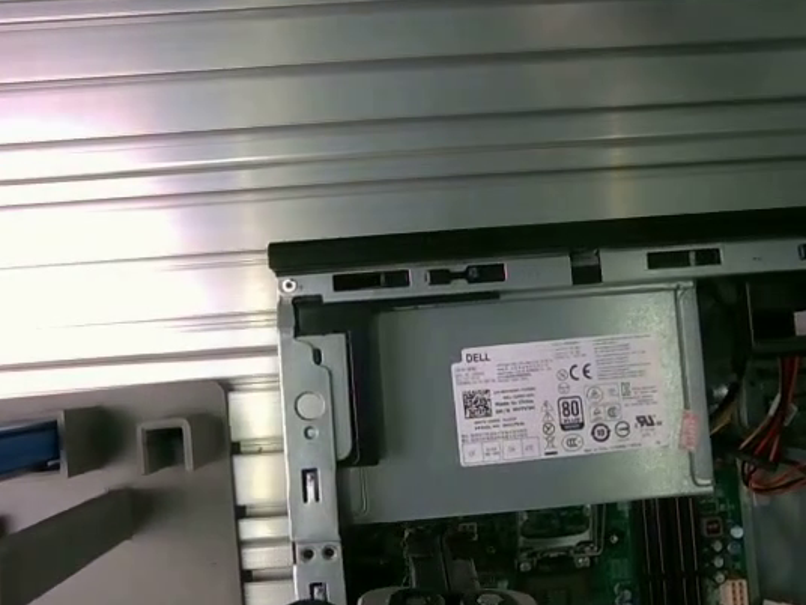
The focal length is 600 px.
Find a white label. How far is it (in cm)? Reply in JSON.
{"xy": [563, 398], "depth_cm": 21.7}
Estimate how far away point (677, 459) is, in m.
0.217
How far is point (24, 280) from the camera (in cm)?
37.2
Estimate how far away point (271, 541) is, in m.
0.366
